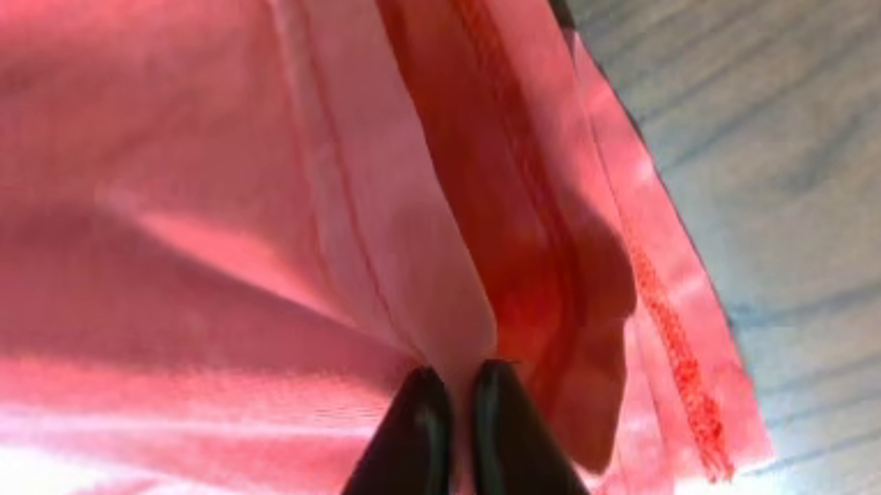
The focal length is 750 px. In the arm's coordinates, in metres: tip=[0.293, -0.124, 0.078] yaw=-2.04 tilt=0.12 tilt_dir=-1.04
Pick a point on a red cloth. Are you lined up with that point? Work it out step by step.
Red cloth: at (173, 171)
Going straight down, the gripper lands at: (434, 186)
Error right in the image: about -0.061 m
Error up in the image: about 0.003 m
Image right, in the arm's axes = (cos(yaw), sin(yaw)) = (cos(-2.04), sin(-2.04)) = (-0.452, -0.892)
Image up, in the arm's axes = (-sin(yaw), cos(yaw)) = (0.892, -0.452)
Move = error right * image right + error up * image up = -0.061 * (-0.452, -0.892) + 0.003 * (0.892, -0.452) = (0.030, 0.053) m
Goal = tip + move = (0.293, -0.124) + (0.030, 0.053) = (0.323, -0.071) m
Length of the move = sqrt(0.030^2 + 0.053^2) = 0.061 m
Lined up (within 0.02 m)? 0.061 >= 0.02, so no
